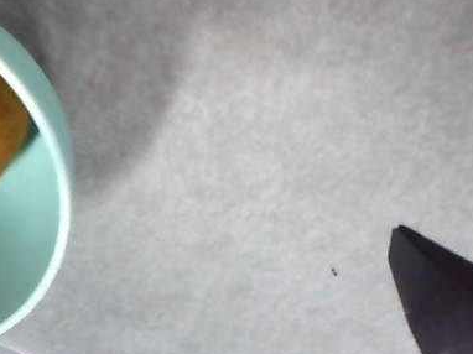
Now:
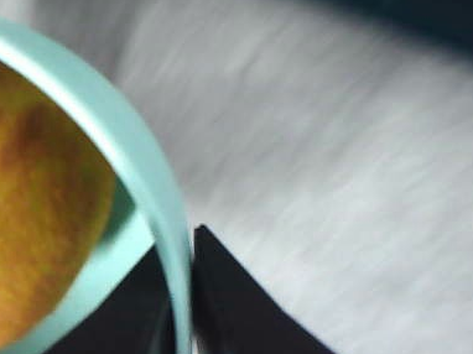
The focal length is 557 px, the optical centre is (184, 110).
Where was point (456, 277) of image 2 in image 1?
[350, 42]
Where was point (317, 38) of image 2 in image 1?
out of view
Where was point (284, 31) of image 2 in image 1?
out of view
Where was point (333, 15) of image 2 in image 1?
out of view
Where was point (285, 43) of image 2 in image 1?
out of view
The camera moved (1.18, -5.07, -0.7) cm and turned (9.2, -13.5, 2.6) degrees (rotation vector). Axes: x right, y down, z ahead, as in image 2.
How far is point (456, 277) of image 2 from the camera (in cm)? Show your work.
Match in image 1: (350, 42)
Lens distortion: small
With the camera's turn undone = (350, 42) rotated by (-9.2, 13.5, -2.6) degrees = (503, 118)
Shift in y = 118 − 277 = -159 px
Pixels from centre = 118 − 110 = 8 px
Depth = (focal length × move down − pixels from centre × move ahead) / shift = (557 × (-5.07) − 8 × (-0.7)) / (-159) = (-2823.99 − (-5.6)) / (-159) = -2818.39 / (-159) = 17.7 cm
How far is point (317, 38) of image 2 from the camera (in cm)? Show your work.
Match in image 1: out of view, so can't triangulate
Depth by eye ≈ 17.1 cm
